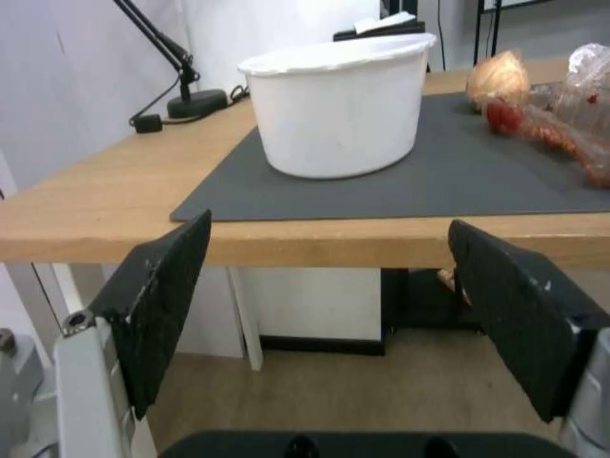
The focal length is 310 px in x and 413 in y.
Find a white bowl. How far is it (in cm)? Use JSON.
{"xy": [340, 112], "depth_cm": 29.7}
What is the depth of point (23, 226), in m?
0.371
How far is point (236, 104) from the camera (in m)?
0.790
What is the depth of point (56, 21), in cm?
93.2
